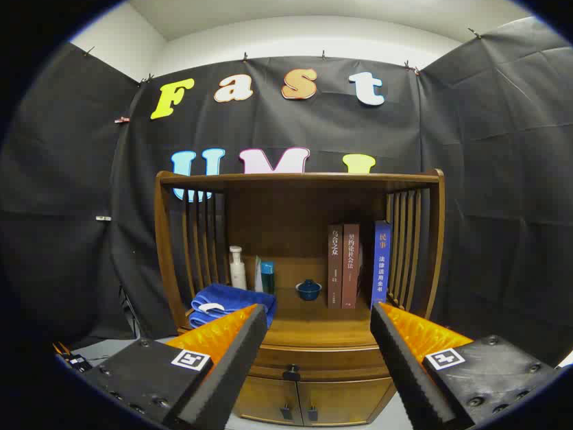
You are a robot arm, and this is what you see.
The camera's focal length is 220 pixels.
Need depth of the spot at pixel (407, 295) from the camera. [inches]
It's 16.8 inches away.

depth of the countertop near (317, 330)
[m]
It's 0.438 metres away.

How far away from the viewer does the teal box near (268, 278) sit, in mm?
Roughly 603 millimetres from the viewpoint.

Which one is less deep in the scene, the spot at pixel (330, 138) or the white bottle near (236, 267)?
The white bottle near (236, 267) sits closer.

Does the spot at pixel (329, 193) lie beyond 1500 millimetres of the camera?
no

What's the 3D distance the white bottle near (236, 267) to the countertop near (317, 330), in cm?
I'd say 29.9 centimetres.

